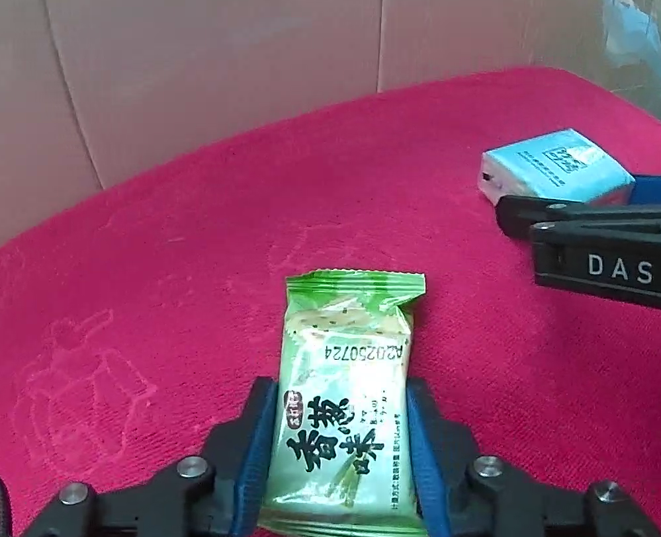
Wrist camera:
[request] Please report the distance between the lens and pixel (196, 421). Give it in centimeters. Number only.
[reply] 12
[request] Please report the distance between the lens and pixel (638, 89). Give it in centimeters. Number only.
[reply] 54
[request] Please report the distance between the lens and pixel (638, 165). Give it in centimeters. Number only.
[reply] 23
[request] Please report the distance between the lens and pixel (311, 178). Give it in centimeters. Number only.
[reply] 21
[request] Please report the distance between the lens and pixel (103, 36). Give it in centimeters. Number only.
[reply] 15
